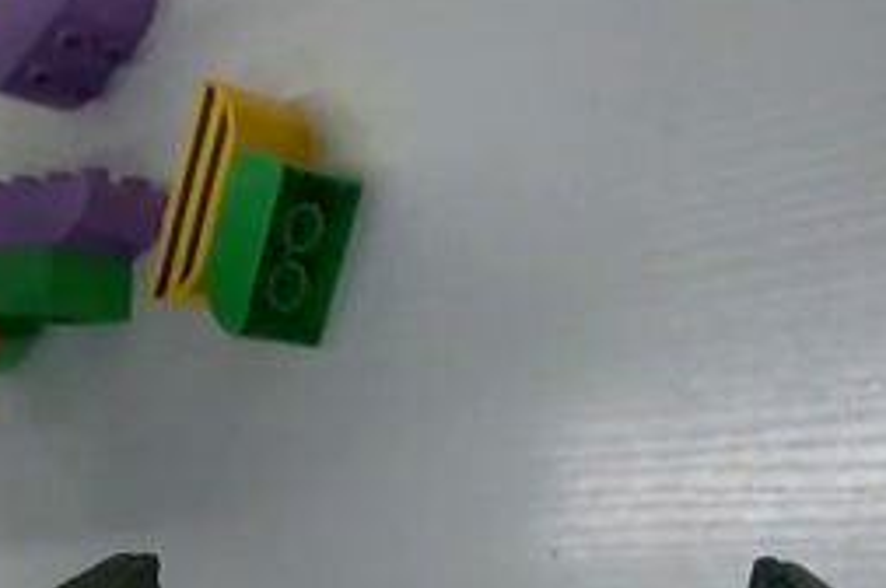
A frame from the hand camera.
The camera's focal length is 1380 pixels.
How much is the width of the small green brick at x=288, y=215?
3.6 centimeters

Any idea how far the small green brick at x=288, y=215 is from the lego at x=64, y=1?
11.0 centimeters

